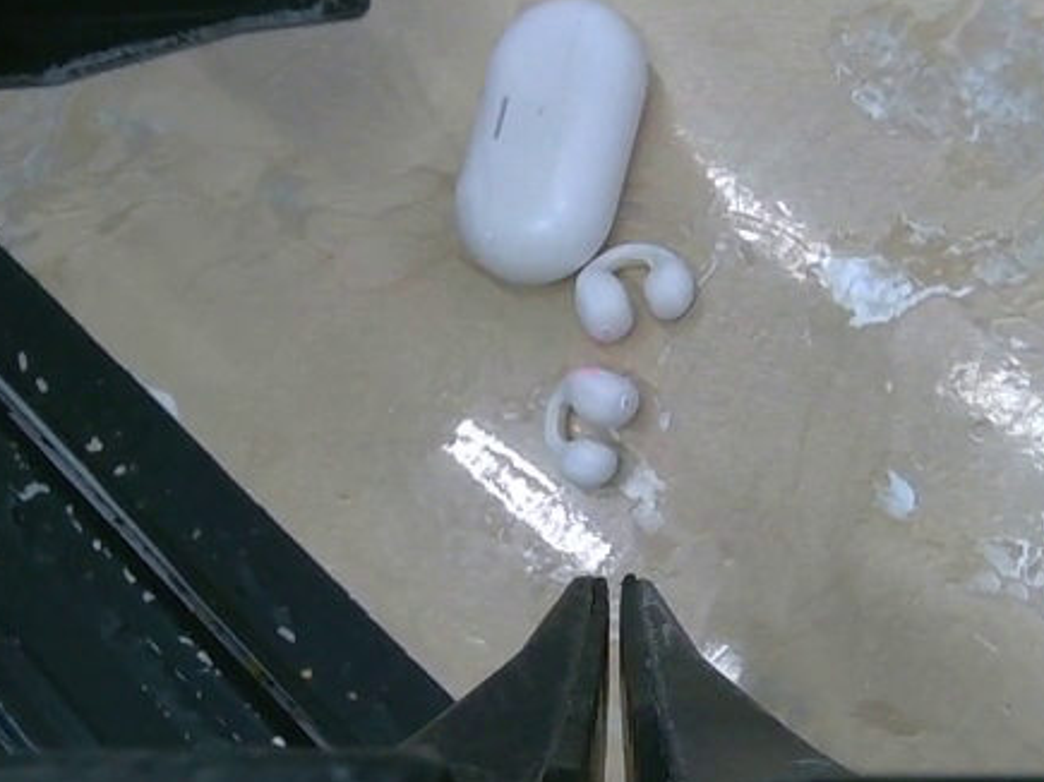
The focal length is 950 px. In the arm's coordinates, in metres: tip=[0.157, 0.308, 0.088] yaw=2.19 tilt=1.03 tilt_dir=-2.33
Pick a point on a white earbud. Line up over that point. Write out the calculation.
White earbud: pixel (673, 289)
Going straight down, the gripper lands at: (711, 599)
Gap right in the image ≈ -0.005 m
Gap up in the image ≈ 0.071 m
Image right, in the arm's axes = (cos(yaw), sin(yaw)) = (cos(2.19), sin(2.19)) = (-0.580, 0.814)
Image up, in the arm's axes = (-sin(yaw), cos(yaw)) = (-0.814, -0.580)
Move = gap right · image right + gap up · image up = -0.005 · (-0.580, 0.814) + 0.071 · (-0.814, -0.580) = (-0.055, -0.045) m
Goal = tip + move = (0.157, 0.308) + (-0.055, -0.045) = (0.102, 0.263) m
Distance to move = √((-0.055)² + (-0.045)²) = 0.071 m
Already lined up (within 0.02 m)? 0.071 ≥ 0.02, so no
